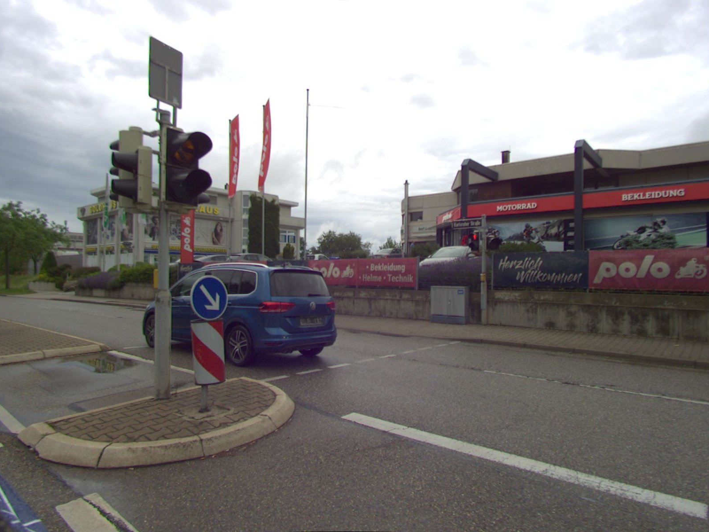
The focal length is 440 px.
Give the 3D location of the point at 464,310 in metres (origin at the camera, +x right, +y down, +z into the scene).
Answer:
(3.18, 1.24, 12.85)

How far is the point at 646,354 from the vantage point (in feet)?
28.4

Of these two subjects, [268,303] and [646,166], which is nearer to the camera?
[268,303]

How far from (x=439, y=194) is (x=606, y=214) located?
16.7 meters

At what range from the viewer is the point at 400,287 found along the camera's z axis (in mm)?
14859

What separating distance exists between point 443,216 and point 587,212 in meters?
11.2

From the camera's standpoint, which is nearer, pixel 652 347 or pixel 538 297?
pixel 652 347

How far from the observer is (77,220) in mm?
60147

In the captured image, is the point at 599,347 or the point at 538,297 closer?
the point at 599,347

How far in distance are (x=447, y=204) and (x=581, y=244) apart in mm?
15435

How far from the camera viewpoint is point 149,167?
14.7 ft

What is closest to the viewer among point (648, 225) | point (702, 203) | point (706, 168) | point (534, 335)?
point (534, 335)

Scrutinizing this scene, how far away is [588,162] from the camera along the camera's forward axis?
102 ft

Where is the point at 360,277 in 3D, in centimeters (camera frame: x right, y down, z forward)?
(21, 40, 1584)

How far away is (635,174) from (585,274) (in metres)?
26.6

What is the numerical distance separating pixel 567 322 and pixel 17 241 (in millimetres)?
51562

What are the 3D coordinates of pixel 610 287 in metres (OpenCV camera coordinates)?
(6.31, 0.51, 11.02)

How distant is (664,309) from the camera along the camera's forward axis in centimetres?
1016

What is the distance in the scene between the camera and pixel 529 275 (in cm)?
1219

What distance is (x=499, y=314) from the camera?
12549 millimetres

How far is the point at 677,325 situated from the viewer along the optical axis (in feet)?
32.8

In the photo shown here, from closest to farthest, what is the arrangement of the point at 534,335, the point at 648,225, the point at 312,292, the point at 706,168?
1. the point at 312,292
2. the point at 534,335
3. the point at 648,225
4. the point at 706,168

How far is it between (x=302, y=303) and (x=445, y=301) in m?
7.85
